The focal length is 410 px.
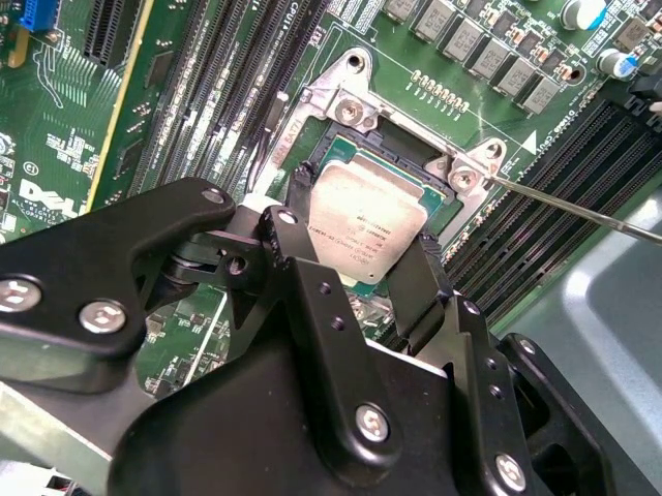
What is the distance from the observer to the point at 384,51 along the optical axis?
0.407ft

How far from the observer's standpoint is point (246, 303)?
11.0 cm

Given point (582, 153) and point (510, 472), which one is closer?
point (510, 472)

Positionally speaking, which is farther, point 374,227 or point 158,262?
point 374,227

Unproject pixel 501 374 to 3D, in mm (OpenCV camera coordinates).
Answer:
(39, 29, 93)

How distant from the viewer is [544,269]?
16.7 cm

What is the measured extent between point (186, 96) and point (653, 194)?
0.17 m

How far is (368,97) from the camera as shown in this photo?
13.0 cm

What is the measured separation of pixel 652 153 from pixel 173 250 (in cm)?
15.8

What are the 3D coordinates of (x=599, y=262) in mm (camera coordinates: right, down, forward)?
(108, 7, 162)

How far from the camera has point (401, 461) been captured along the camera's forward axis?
0.07m

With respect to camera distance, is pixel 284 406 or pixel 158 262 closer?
pixel 284 406

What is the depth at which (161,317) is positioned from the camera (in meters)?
0.18

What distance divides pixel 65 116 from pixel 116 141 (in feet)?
0.14

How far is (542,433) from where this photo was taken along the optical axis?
3.80 inches

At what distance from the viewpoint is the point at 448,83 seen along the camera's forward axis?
0.423 feet

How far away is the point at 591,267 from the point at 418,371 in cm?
11.6
